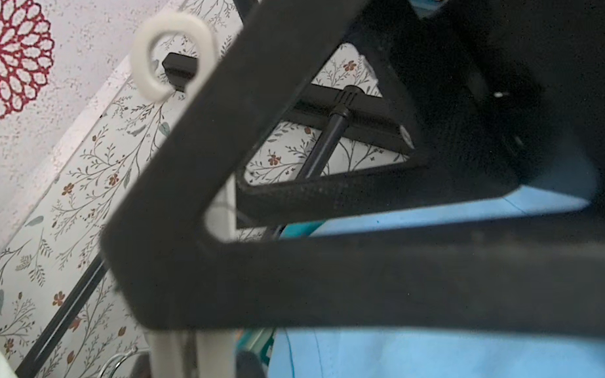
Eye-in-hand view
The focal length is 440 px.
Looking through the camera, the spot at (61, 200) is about 0.539 meters away.
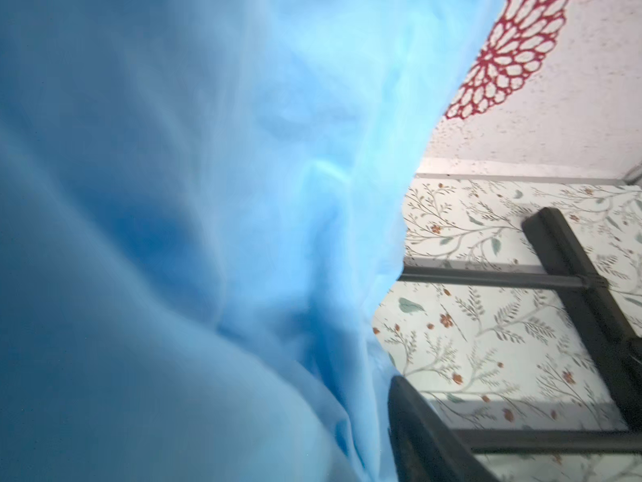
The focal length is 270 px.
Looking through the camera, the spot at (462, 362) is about 0.300 meters away.
